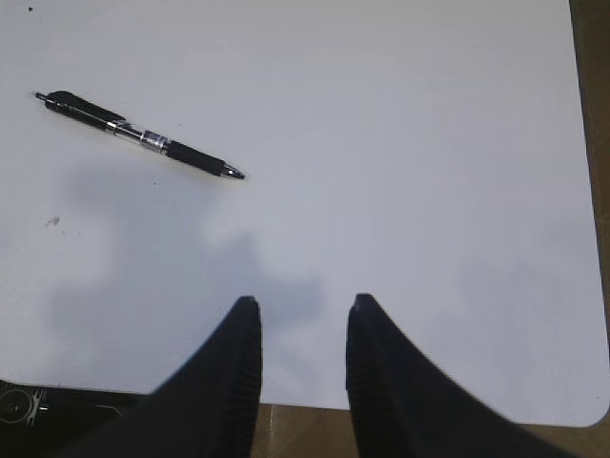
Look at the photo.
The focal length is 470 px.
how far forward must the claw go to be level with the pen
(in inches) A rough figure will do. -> 9in
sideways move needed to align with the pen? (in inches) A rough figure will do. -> 6in left
